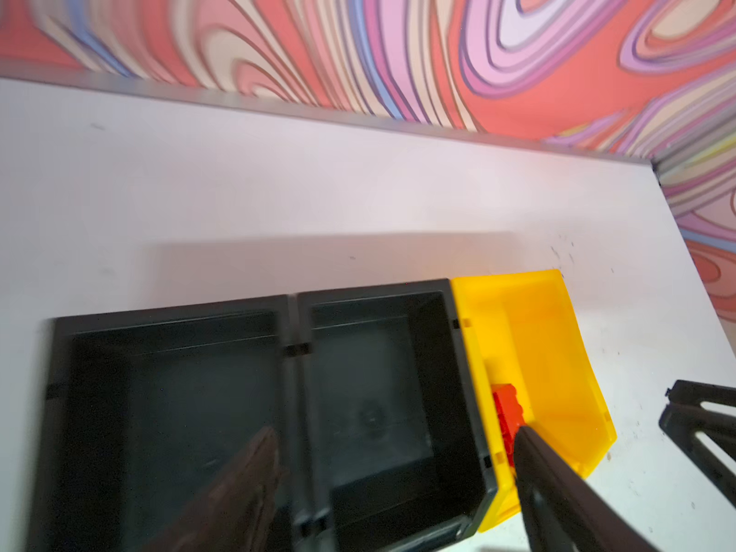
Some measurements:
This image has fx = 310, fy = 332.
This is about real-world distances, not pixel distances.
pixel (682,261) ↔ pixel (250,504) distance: 67.1cm
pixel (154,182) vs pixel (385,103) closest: pixel (154,182)
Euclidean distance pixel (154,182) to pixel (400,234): 23.2cm
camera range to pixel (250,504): 8.4cm
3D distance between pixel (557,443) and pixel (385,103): 40.3cm
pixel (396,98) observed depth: 38.9cm
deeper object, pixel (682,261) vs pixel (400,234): pixel (682,261)
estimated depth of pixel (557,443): 27.4cm
